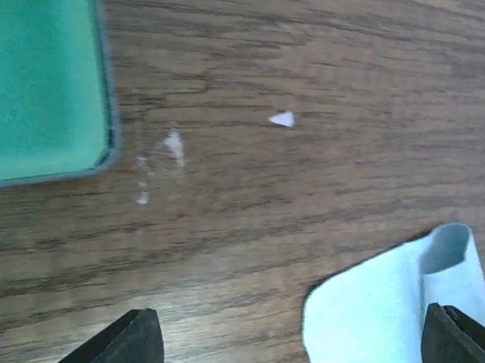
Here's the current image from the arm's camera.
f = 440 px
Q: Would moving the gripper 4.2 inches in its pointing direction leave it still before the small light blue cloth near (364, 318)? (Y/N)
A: N
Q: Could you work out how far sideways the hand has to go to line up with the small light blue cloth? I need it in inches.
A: right: 1
